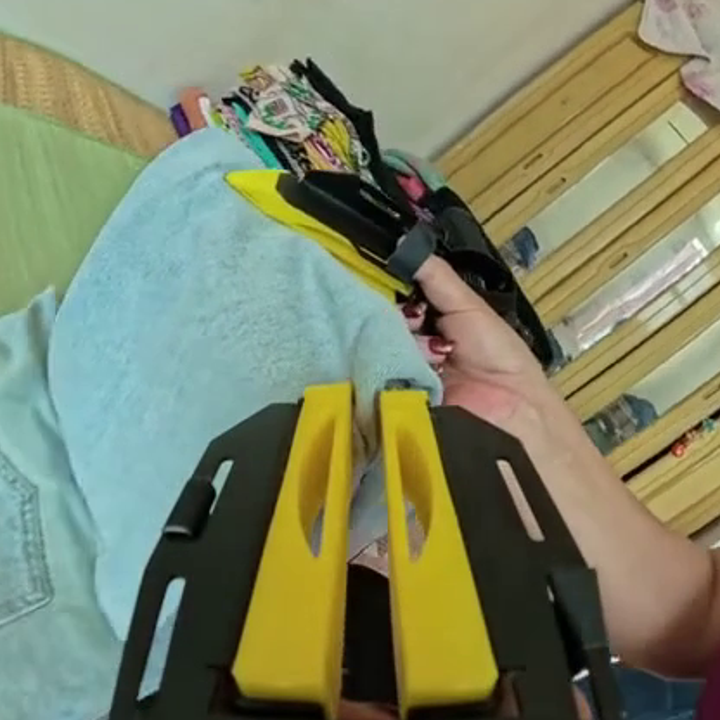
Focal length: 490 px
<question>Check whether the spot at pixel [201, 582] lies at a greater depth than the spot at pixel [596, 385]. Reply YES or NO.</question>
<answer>NO.</answer>
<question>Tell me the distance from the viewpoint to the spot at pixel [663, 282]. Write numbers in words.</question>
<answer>One hundred ninety-three centimetres.</answer>
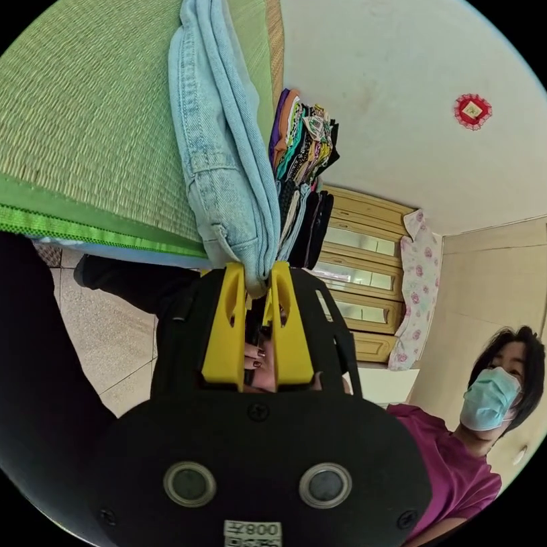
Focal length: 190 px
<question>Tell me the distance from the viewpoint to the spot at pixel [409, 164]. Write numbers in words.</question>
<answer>One hundred thirty-five centimetres.</answer>
